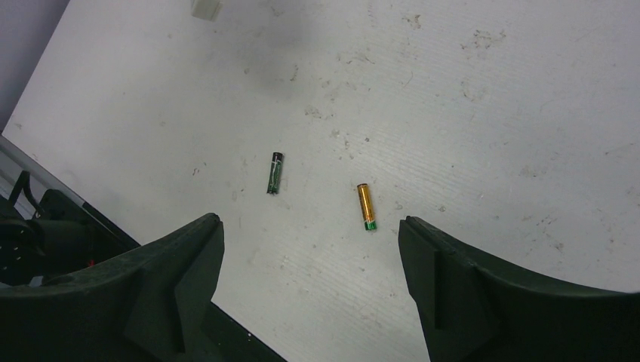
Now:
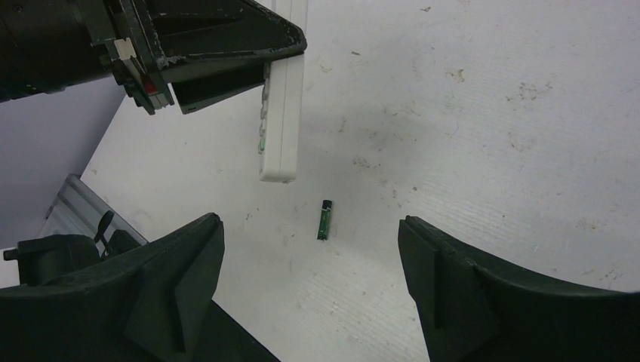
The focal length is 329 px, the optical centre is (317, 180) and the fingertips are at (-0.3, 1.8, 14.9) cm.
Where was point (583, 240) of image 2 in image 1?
[525, 187]
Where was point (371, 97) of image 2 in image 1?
[325, 43]
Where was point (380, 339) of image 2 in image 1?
[330, 290]
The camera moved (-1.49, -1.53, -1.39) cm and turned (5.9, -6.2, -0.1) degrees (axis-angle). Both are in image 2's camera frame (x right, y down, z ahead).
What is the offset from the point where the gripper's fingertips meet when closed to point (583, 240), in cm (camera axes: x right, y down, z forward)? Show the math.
In image 1: (525, 187)
Lens distortion: small
Corrected for the turn = (525, 187) rotated by (-5.9, 6.2, 0.1) degrees = (581, 223)
Shift in y = 223 - 240 = -17 px
Pixels from centre = 223 - 180 = 43 px
Depth = (focal length * move down - pixels from centre * move ahead) / shift = (329 * (-1.53) - 43 * (-1.39)) / (-17) = (-503.37 - (-59.77)) / (-17) = -443.6 / (-17) = 26.1 cm
Right of the camera: about 21.5 cm
Down from the camera: about 4.8 cm
Offset = (right, down, depth) - fingertips = (21.5, 4.8, 26.1) - (-0.3, 1.8, 14.9) = (21.8, 3.0, 11.2) cm
Between the fingers? no
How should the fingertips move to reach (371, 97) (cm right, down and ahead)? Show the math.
In image 1: (325, 43)
Lens distortion: small
Corrected for the turn = (325, 43) rotated by (-5.9, 6.2, 0.1) degrees = (360, 80)
Shift in y = 80 - 97 = -17 px
Pixels from centre = 80 - 180 = -100 px
Depth = (focal length * move down - pixels from centre * move ahead) / shift = (329 * (-1.53) - (-100) * (-1.39)) / (-17) = (-503.37 - 139) / (-17) = -642.37 / (-17) = 37.8 cm
Right of the camera = (x - centre x) * depth / focal length = (371 - 317) * 37.8 / 329 = 6.2 cm
Down from the camera = (y - centre y) * depth / focal length = (97 - 180) * 37.8 / 329 = -9.5 cm
Offset = (right, down, depth) - fingertips = (6.2, -9.5, 37.8) - (-0.3, 1.8, 14.9) = (6.5, -11.3, 22.9) cm
Between the fingers? no
